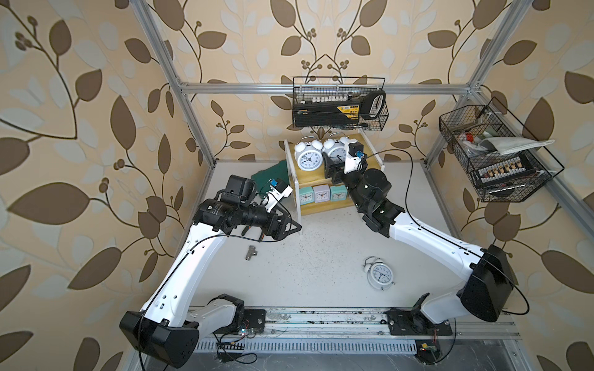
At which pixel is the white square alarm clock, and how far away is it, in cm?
(321, 193), 84.7 cm
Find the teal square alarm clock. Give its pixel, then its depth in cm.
(306, 194), 83.7 cm
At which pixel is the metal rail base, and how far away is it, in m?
(344, 330), 0.745 m
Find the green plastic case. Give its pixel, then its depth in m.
(260, 179), 1.110 m
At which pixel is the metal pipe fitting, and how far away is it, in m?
(252, 251), 0.898 m
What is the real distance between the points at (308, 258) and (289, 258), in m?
0.08
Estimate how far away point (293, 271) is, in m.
0.86
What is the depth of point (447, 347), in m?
0.71
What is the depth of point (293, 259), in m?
0.90
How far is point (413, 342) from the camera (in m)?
0.72
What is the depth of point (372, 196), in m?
0.56
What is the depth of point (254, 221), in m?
0.58
